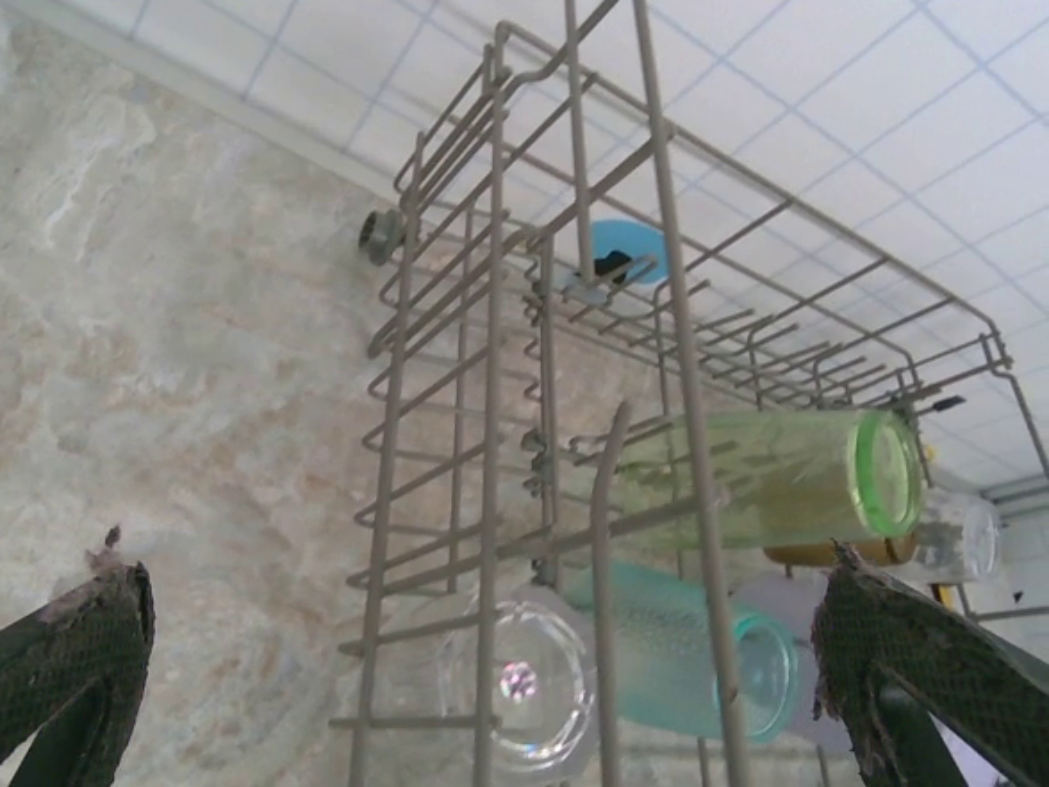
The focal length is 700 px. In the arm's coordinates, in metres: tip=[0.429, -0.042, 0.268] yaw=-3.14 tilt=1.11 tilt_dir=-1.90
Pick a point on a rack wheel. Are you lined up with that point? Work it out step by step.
Rack wheel: at (384, 225)
Going straight down, the gripper lands at: (135, 714)
Offset right in the image ≈ 0.072 m
Offset up in the image ≈ 0.265 m
Image right, in the arm's axes = (cos(yaw), sin(yaw)) = (cos(-3.14), sin(-3.14)) = (-1.000, -0.002)
Image up, in the arm's axes = (-sin(yaw), cos(yaw)) = (0.002, -1.000)
Move = offset right × image right + offset up × image up = 0.072 × (-1.000, -0.002) + 0.265 × (0.002, -1.000) = (-0.071, -0.265) m
New position = tip + move = (0.429, -0.042) + (-0.071, -0.265) = (0.358, -0.307) m
Length of the move = √((-0.071)² + (-0.265)²) = 0.274 m
Lined up (within 0.02 m)? 0.274 ≥ 0.02, so no
